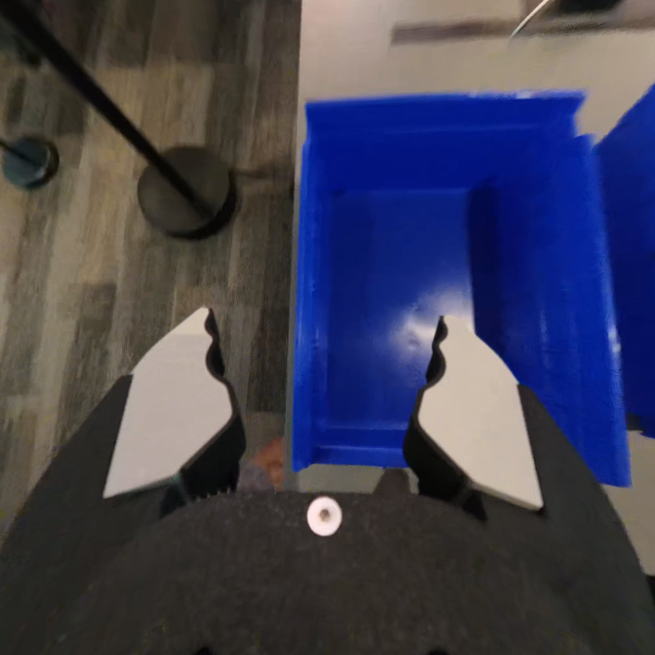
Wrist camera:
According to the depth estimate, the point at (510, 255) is 27.9 cm from the camera.
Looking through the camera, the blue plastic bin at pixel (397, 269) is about 29.8 cm away.
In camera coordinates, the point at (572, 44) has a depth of 32.1 cm.
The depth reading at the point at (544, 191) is 24.1 cm.
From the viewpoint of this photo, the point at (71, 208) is 117.2 cm away.
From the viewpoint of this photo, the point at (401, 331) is 29.1 cm away.
